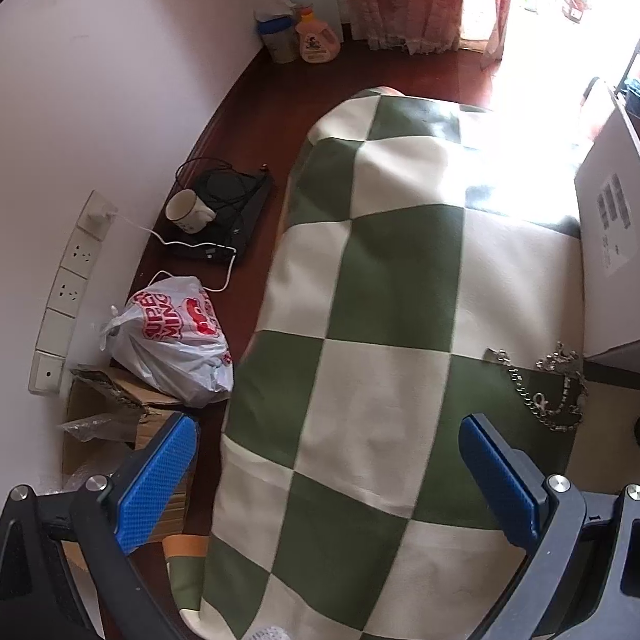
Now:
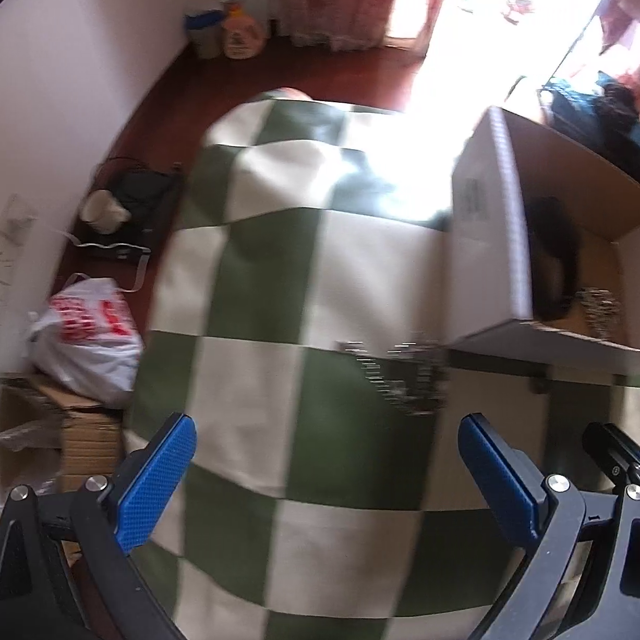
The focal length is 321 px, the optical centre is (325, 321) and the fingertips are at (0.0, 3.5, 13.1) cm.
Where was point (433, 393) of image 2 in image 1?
[573, 408]
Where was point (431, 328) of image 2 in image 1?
[571, 338]
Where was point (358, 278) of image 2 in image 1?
[504, 282]
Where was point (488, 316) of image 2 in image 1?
out of view
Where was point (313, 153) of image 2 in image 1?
[436, 149]
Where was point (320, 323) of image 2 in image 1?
[467, 328]
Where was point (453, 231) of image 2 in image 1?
[585, 238]
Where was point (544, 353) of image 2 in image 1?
out of view
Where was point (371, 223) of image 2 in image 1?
[509, 224]
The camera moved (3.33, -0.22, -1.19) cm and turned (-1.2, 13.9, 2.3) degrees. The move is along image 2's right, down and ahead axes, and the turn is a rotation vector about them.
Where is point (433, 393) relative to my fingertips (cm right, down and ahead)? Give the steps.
In image 1: (573, 408)
Lens distortion: too large to triangulate
Depth ≈ 15.7 cm
Right of the camera ≈ 5.6 cm
Down from the camera ≈ 3.7 cm
From the fingertips = (right, down, depth) - fingertips = (5.6, 3.7, 15.7) - (0.0, 3.5, 13.1) = (5.6, 0.2, 2.6) cm
Between the fingers? no
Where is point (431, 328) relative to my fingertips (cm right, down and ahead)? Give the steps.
In image 1: (571, 338)
Lens distortion: too large to triangulate
Depth ≈ 16.4 cm
Right of the camera ≈ 5.6 cm
Down from the camera ≈ 0.3 cm
From the fingertips = (right, down, depth) - fingertips = (5.6, 0.3, 16.4) - (0.0, 3.5, 13.1) = (5.6, -3.2, 3.3) cm
Between the fingers? no
